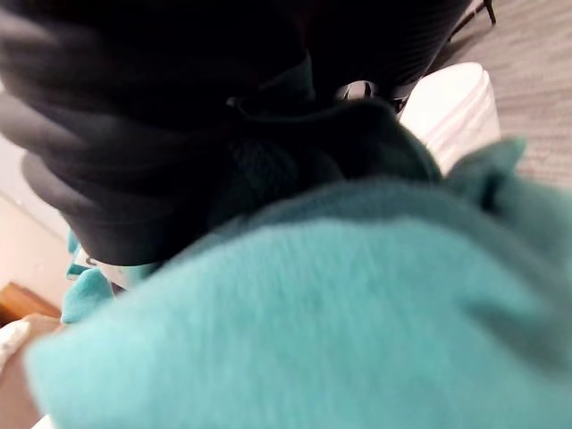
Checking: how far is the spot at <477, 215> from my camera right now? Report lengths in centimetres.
about 5.0 centimetres
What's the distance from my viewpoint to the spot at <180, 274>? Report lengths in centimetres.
about 5.2 centimetres
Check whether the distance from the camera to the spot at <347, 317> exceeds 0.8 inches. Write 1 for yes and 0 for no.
1
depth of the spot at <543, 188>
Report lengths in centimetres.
about 5.5 centimetres
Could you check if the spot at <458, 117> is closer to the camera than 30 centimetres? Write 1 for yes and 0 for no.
0
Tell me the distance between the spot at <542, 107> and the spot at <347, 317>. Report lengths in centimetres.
about 117.7 centimetres
